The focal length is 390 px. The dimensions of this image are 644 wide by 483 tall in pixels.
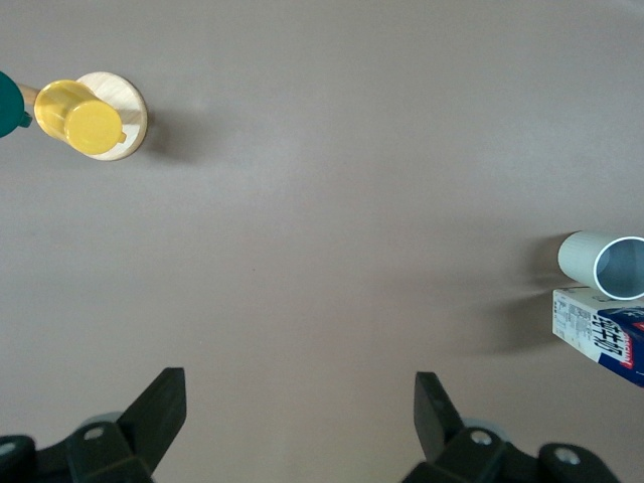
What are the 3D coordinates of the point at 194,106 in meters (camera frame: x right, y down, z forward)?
(-0.199, -0.213, 0.592)

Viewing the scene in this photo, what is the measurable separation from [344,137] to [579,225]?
376 mm

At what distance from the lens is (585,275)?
20.40 inches

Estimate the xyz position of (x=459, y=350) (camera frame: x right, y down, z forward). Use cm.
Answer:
(21.4, 16.8, 62.1)

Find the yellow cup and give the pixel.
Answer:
[81, 117]

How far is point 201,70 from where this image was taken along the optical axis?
1.915 feet

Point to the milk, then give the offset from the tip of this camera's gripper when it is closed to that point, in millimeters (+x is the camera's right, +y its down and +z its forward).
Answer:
(602, 331), offset (357, 45, 320)

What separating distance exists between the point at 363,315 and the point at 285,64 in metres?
0.400

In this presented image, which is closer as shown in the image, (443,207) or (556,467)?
(556,467)

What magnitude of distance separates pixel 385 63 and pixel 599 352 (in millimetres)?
483

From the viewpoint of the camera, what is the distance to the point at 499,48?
54.9 centimetres

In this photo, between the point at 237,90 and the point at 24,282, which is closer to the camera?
the point at 237,90

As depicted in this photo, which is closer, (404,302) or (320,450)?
(404,302)

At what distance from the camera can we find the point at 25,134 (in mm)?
617

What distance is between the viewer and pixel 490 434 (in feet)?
0.346

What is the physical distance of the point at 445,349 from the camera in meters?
0.623

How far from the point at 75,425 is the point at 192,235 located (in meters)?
0.415

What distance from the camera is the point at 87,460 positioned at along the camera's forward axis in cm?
9.2

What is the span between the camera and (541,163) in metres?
0.569
